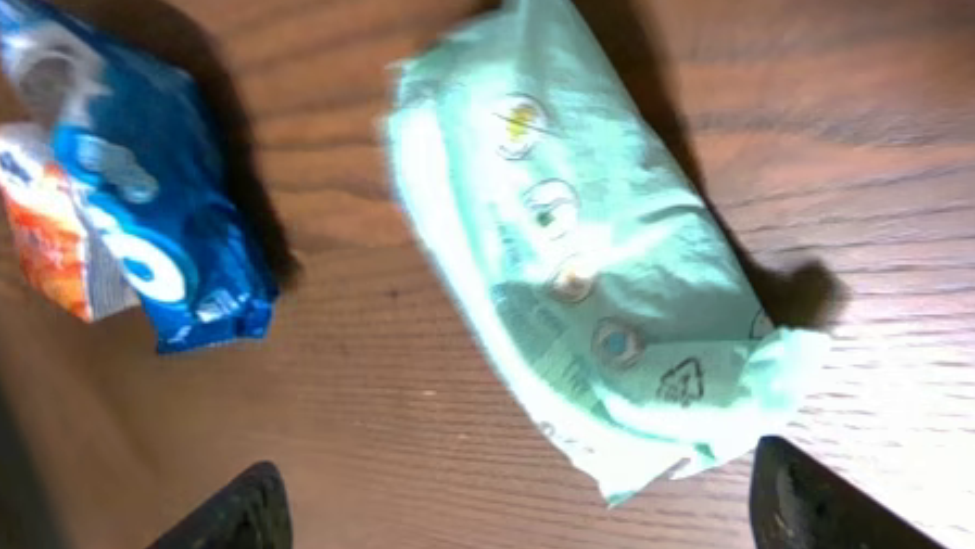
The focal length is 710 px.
In the OpenGL convention, where the camera looks down the negative z axis, which object has a z value nearer to zero, the blue biscuit packet @ (118, 103) or the pale green wipes pack?
A) the blue biscuit packet
B) the pale green wipes pack
B)
Suppose another picture is butted against this photo's right edge. Is the pale green wipes pack nearer that shared border than the opposite edge?
A) yes
B) no
A)
If you number the objects in this photo along a horizontal line so that the blue biscuit packet @ (118, 103) gets a smaller number than the pale green wipes pack, do you start counting from the left or right?
A) right
B) left
B)
Judging sizes from this photo as if everything were the same distance away, would you underestimate or overestimate the size of the pale green wipes pack relative to the blue biscuit packet @ (118, 103)?
A) underestimate
B) overestimate
B)
Looking at a transparency of this image from the side where it reads correctly, is the blue biscuit packet @ (118, 103) to the left or right?
A) left
B) right
A)
